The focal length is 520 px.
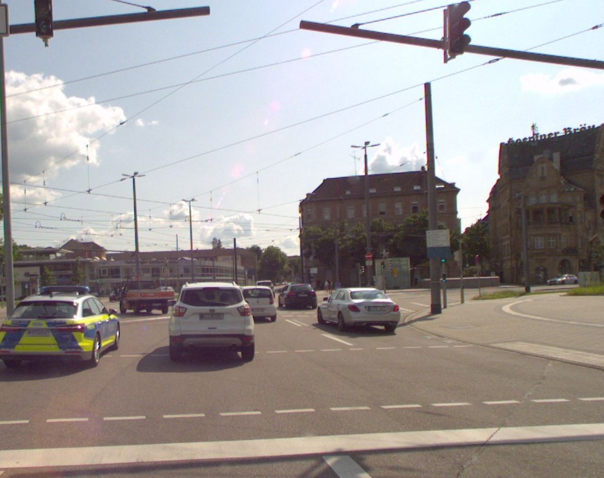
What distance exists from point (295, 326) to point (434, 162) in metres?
11.1

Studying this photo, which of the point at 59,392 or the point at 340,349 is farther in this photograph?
the point at 340,349

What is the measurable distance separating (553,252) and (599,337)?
271 feet

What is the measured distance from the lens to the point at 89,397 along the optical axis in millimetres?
6644

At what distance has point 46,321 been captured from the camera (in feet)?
27.2

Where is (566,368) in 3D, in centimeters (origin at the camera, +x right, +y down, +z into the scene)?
(451, 235, 1064)

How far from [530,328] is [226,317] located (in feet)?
35.9

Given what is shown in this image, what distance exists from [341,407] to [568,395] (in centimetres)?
326

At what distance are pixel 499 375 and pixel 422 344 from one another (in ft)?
15.4

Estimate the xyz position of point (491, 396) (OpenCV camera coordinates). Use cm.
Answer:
(242, 213, 773)

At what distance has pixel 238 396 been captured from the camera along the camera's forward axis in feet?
23.4

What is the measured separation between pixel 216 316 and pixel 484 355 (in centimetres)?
599

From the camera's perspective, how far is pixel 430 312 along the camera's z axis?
25696 millimetres

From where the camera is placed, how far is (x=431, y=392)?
25.5ft

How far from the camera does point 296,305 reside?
29.0 m

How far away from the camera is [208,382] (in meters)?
8.10

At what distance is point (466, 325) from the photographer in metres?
19.3

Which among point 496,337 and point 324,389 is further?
point 496,337

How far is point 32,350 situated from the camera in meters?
8.14

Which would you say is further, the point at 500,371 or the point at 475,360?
the point at 475,360

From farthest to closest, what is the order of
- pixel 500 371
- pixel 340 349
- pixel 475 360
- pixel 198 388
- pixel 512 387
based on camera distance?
pixel 340 349
pixel 475 360
pixel 500 371
pixel 512 387
pixel 198 388

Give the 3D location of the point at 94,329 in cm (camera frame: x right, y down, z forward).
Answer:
(-404, 172, 934)

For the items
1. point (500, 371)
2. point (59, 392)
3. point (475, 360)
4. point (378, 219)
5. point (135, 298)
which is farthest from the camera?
point (378, 219)
